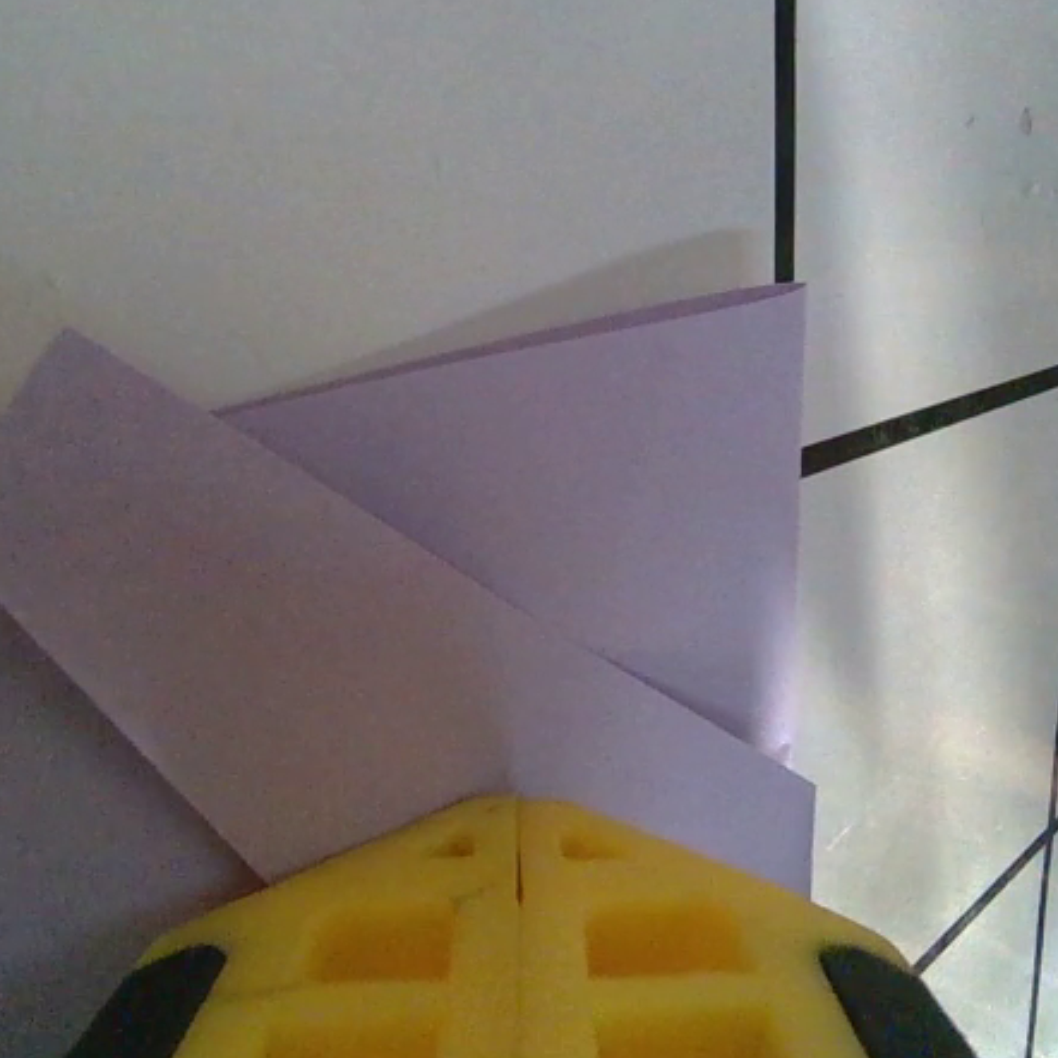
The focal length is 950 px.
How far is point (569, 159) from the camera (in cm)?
8.6
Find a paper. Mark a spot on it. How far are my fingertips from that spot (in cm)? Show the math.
Where the fingertips would meet: at (506, 845), depth: about 9.4 cm
Paper: at (317, 680), depth: about 7.6 cm
Forward = object depth - fingertip depth = 7.6 - 9.4 = -1.8 cm
Right of the fingertips: about -1.5 cm
Down from the fingertips: about -2.0 cm
Distance = sqrt(forward^2 + right^2 + down^2) = sqrt((-1.8)^2 + (-1.5)^2 + (-2.0)^2) = 3.1 cm
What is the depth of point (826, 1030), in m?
0.056
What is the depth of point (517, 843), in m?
0.080
